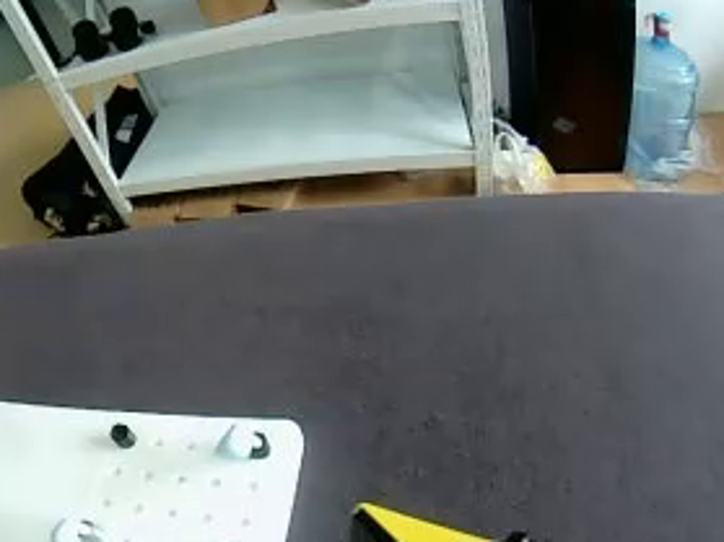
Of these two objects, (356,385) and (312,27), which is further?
(312,27)

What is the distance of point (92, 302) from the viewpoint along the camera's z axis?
0.38 meters

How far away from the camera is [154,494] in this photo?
25.6 cm

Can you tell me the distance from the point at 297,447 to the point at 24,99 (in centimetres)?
335.7

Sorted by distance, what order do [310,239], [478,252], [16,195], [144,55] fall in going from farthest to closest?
1. [16,195]
2. [144,55]
3. [310,239]
4. [478,252]

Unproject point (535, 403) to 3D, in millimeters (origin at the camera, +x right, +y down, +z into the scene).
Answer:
(98, 67, 284)

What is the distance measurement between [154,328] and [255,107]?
1563 millimetres

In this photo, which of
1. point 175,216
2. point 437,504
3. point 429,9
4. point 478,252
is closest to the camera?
point 437,504

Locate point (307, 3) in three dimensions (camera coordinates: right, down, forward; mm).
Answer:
(-88, -661, 1254)

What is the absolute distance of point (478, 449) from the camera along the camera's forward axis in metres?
0.27

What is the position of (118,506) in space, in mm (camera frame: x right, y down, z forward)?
(-124, 127, 251)

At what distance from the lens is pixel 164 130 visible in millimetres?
1781

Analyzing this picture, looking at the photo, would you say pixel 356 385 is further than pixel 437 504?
Yes

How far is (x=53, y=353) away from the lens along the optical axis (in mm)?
343

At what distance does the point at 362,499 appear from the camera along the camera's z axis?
0.26 m

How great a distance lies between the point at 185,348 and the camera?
1.099ft

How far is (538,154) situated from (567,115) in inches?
5.87

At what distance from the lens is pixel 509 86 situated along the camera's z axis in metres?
1.68

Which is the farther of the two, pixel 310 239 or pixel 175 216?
pixel 175 216

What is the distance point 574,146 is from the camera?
5.016 feet

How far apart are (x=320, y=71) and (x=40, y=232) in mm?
1155

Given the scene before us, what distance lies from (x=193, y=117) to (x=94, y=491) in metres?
1.74

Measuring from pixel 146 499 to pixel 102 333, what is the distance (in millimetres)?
145
